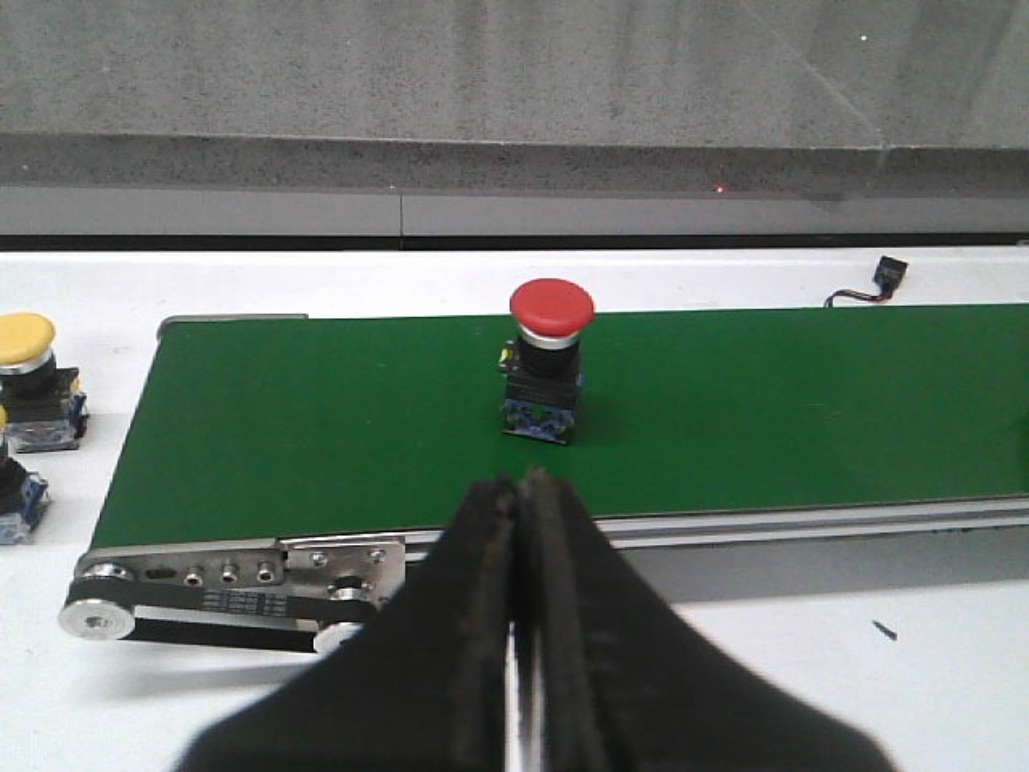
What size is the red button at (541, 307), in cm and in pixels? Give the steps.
True size ≈ 3.8 cm
Edges: (510, 307), (594, 307)
Size in pixels = 594 - 510 = 84 px
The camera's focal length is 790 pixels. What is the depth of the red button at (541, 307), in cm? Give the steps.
Distance = focal length · true size / size in pixels = 790 · 3.8 / 84 = 35.7 cm
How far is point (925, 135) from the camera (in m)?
0.63
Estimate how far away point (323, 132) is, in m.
0.56
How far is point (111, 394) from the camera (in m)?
0.49
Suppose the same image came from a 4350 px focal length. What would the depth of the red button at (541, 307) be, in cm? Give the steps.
Distance = focal length · true size / size in pixels = 4350 · 3.8 / 84 = 196.8 cm
